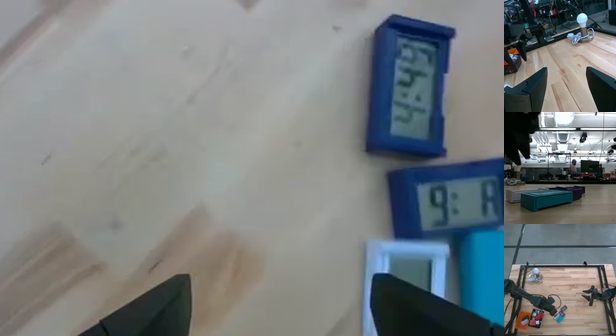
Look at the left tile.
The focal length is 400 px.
Compared with the jaws, the teal block at pixel x=500, y=282 is off to the right.
The approach depth from the fingertips to the teal block at pixel x=500, y=282 is about 6.9 cm.
